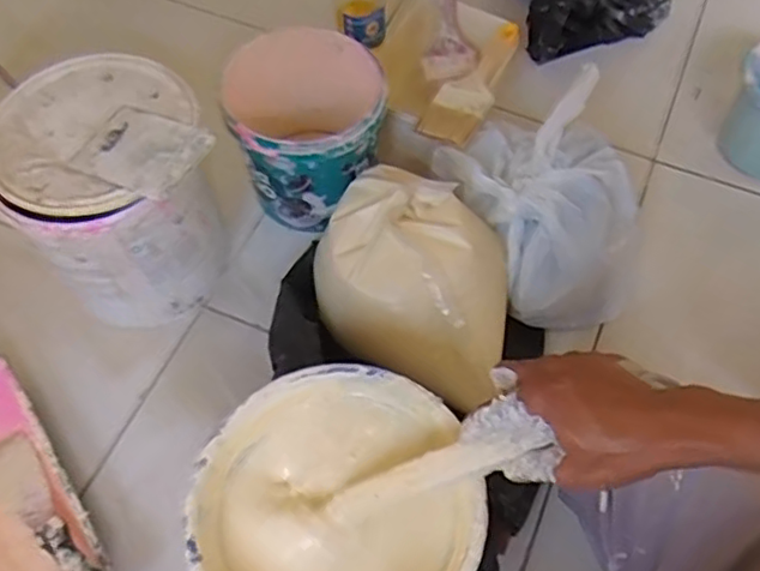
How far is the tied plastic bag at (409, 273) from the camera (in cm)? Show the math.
Edges: (453, 183), (453, 408)
Real size ~ 21.9 cm
Size in the image = 408 - 183 = 225 px
Focal length ~ 700 px
Depth = focal length * real size / size in the image = 700 * 21.9 / 225 = 68.1 cm
